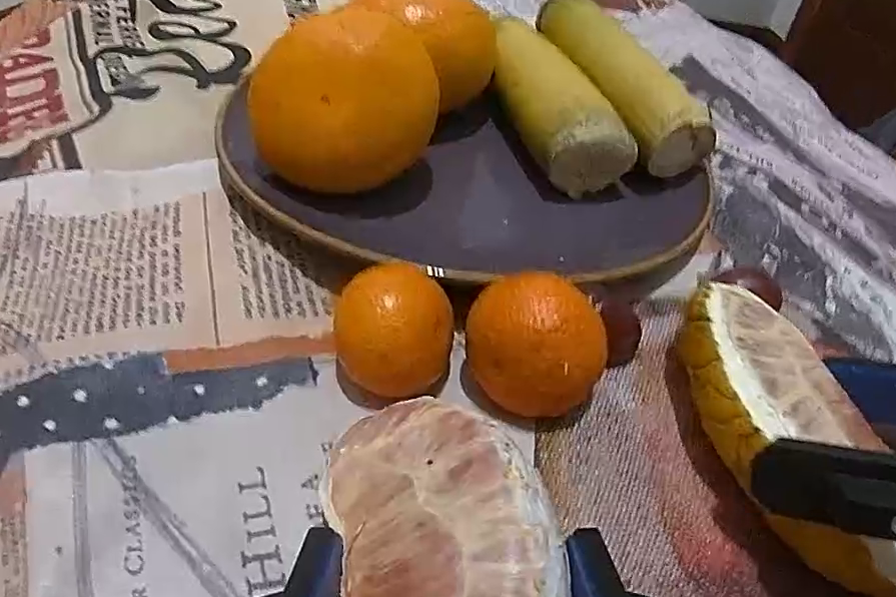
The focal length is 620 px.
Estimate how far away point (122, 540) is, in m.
0.12
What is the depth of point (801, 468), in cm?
12.0
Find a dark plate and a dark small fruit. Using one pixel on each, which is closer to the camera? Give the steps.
Dark plate: pixel (470, 211), depth ≈ 21.0 cm
Dark small fruit: pixel (620, 320), depth ≈ 16.7 cm
Comparison: 16.7 < 21.0
Closer: dark small fruit
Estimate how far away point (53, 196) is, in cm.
17.9
